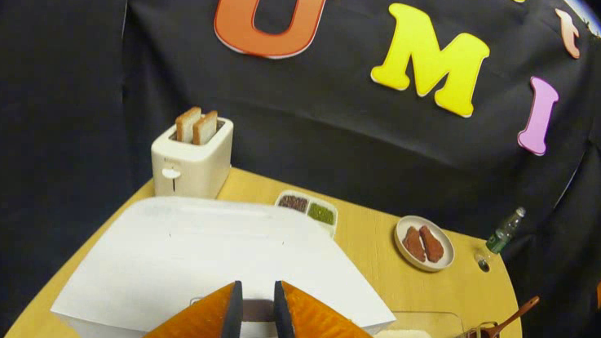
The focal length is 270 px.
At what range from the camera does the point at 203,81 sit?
62.1 cm

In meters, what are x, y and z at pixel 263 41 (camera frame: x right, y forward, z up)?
(-0.083, 0.585, 0.370)

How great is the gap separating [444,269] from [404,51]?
620mm

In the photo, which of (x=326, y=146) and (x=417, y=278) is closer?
(x=417, y=278)

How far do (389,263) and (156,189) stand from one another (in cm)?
51.8

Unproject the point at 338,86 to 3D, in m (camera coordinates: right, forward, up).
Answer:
(0.101, 0.639, 0.240)

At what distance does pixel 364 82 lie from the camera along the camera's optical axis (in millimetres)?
632

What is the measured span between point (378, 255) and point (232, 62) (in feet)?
2.08

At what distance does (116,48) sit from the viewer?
0.50 m

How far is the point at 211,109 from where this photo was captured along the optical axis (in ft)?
2.16

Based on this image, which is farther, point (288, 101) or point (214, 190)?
point (288, 101)

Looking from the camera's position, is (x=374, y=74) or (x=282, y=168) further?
(x=282, y=168)

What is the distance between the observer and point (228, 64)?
607mm

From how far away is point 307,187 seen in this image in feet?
2.52

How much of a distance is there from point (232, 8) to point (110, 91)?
1.367 feet

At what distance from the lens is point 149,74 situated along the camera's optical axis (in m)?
0.60

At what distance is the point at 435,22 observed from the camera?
1.739 ft

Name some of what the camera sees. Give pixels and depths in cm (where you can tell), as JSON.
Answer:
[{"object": "spoon", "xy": [510, 322]}, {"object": "toaster", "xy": [192, 159], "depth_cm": 41.6}, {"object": "clear container", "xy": [424, 335]}, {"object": "white rice cooker", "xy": [204, 257]}, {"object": "dark button", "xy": [258, 310]}, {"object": "bottle", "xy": [505, 230]}]
